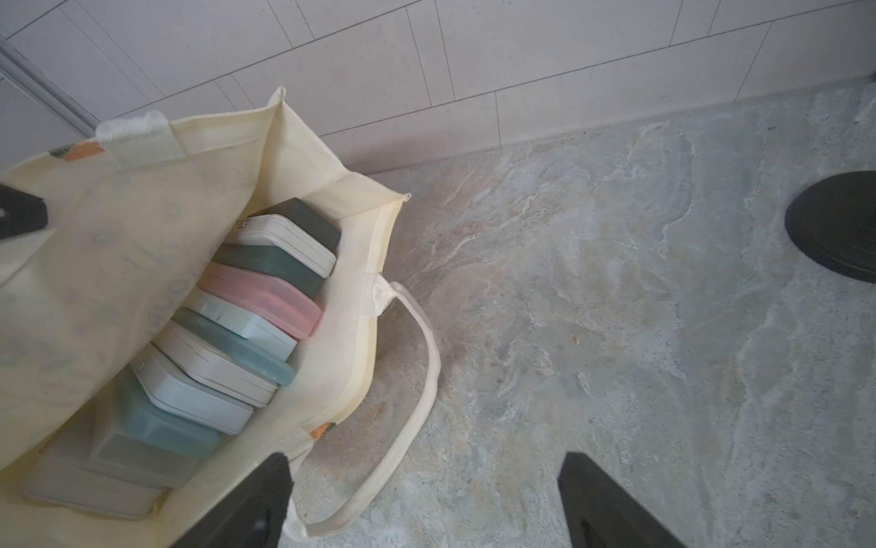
In the gripper frame, the bag located at [147, 192]'s up/down displacement from the approach line is 4.7 cm up.
Ignoring sideways offset, the bag located at [147, 192] is ahead of the fingertips along the gripper's pointing direction by 15.9 cm.
The axial distance from the jaws to the teal case located at [266, 259] is 20.9 cm.
Measured against the claw, the bag located at [147, 192] lies left.
